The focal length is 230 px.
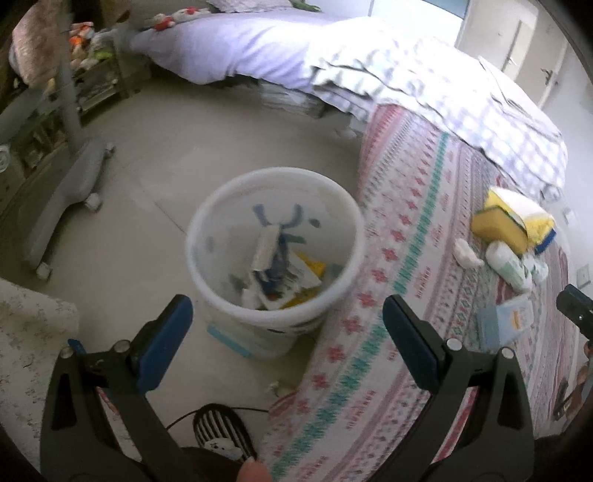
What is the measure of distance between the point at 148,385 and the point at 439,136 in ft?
1.702

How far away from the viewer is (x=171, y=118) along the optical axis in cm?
82.1

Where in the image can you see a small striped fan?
(219, 430)

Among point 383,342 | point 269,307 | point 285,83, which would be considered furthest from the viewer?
point 285,83

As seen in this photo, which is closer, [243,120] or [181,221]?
[181,221]

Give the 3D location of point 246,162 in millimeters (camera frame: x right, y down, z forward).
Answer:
(-130, -226, 697)

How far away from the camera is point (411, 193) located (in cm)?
26.3

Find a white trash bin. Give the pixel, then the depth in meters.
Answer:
(208,237), 0.258 meters

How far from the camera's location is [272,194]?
30.1cm

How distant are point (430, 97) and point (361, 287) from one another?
1.288 feet

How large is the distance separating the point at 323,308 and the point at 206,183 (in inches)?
22.67

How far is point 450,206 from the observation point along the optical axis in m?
0.261

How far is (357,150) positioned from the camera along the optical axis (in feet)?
2.558

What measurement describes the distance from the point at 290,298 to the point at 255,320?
15.1cm

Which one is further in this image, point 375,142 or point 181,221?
point 181,221

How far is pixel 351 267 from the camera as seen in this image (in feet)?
0.633

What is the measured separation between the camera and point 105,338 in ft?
1.269

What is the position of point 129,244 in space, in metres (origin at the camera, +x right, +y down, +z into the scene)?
(-0.433, 0.031, 0.519)

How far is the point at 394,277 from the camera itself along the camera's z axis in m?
0.203
